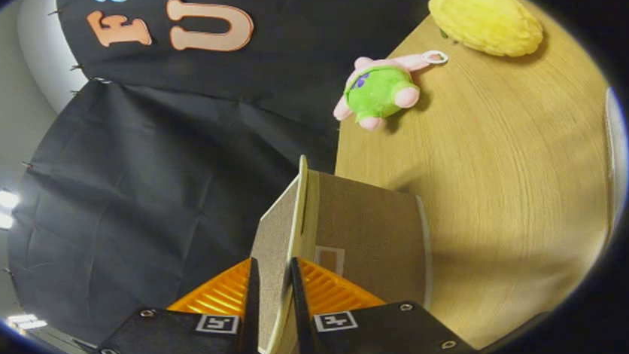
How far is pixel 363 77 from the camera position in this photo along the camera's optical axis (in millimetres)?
374

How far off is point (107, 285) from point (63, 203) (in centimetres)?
38.9

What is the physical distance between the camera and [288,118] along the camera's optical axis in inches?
37.49

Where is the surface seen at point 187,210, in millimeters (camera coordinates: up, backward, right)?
(-138, -775, -440)

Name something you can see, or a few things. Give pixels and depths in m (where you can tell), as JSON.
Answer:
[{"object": "black cloth wall", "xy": [144, 195], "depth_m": 0.721}, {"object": "yellow textured plush", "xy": [487, 18]}, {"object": "wooden table", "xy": [505, 195]}]

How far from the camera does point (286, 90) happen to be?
0.808m

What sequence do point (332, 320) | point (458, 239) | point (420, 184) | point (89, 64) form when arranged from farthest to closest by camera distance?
point (89, 64), point (420, 184), point (458, 239), point (332, 320)

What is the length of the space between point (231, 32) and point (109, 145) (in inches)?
26.33

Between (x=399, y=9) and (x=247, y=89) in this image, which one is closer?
(x=399, y=9)

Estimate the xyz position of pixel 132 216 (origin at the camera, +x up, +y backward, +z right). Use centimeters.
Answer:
(-16.4, -67.9, -62.7)

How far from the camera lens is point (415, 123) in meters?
0.365

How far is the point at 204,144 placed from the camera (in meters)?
0.869

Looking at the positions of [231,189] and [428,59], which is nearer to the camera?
[428,59]

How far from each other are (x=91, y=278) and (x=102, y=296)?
0.087 metres

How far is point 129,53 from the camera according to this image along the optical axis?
599 millimetres

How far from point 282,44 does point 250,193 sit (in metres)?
0.600

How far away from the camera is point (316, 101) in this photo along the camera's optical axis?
2.764ft

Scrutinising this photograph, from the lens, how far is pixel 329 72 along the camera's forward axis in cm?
69.7
